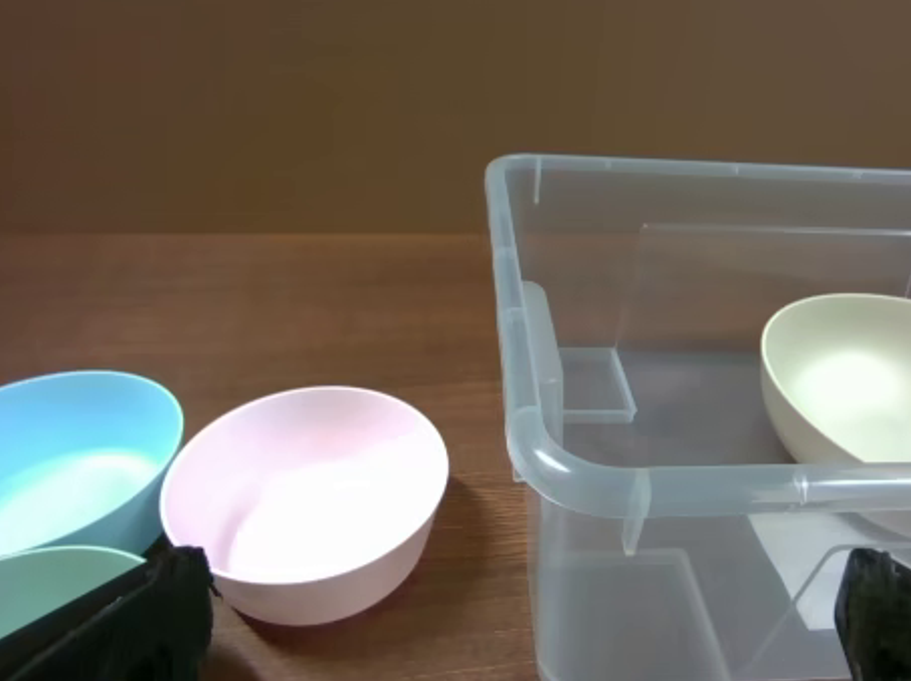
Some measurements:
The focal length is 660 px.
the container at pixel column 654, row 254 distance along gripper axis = 32 centimeters
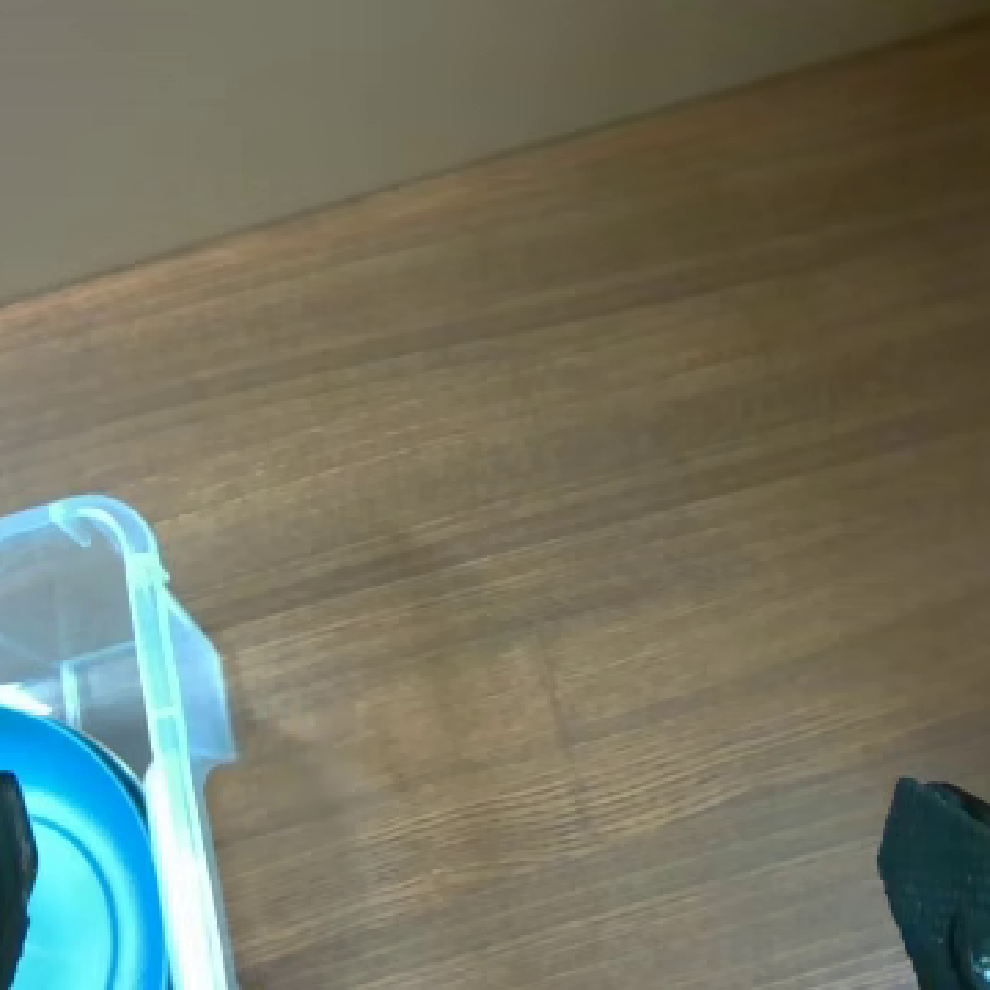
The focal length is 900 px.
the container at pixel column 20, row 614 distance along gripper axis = 24 centimeters
